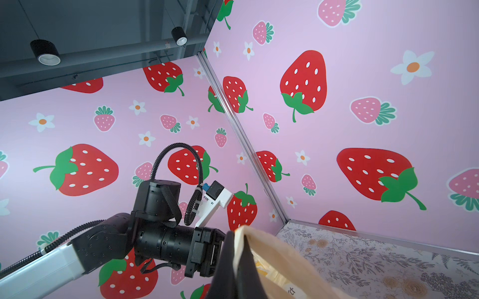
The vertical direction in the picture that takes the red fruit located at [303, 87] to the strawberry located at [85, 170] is down.
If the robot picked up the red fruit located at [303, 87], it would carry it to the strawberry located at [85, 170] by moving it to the left in the frame.
